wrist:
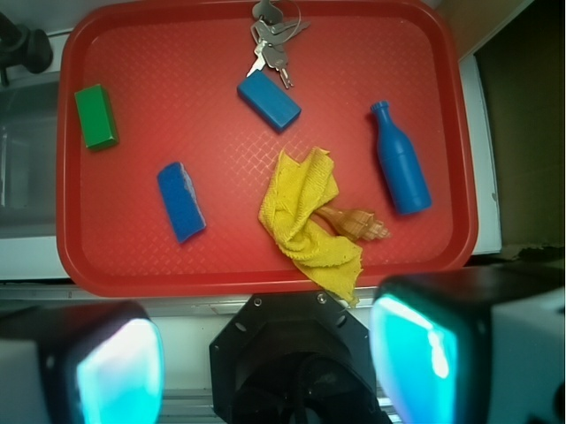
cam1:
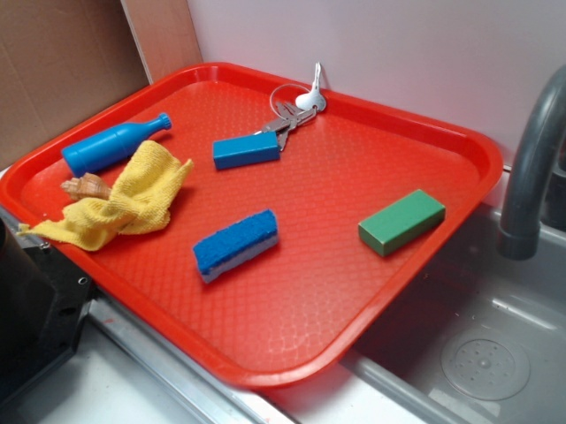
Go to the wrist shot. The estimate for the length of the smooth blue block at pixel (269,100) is 64 millimetres.
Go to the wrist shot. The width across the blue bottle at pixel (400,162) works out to 34 millimetres.
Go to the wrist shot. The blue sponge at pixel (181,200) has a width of 31 millimetres.
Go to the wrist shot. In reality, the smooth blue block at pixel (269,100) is 33 millimetres wide.
